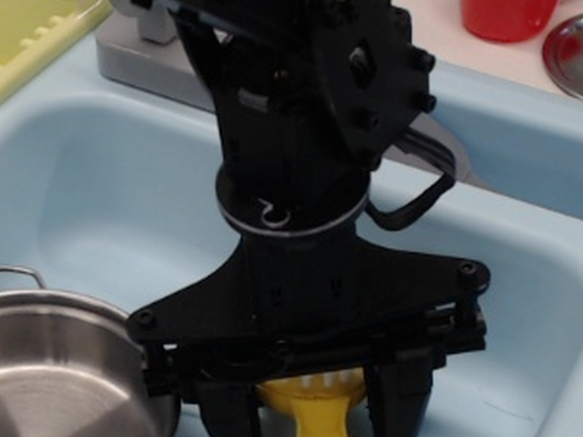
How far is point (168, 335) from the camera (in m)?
0.331
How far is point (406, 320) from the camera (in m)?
0.335
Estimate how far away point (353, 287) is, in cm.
31.4
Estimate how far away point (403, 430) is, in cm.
35.8
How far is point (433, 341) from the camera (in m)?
0.333
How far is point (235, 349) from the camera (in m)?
0.348
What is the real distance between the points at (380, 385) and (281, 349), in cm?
4.2
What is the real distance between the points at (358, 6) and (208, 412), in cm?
13.8
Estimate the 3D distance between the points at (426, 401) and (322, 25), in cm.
14.2
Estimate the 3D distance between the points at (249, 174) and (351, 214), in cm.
2.7
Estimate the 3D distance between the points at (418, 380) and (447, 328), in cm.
1.7
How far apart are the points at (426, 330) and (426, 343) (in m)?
0.005
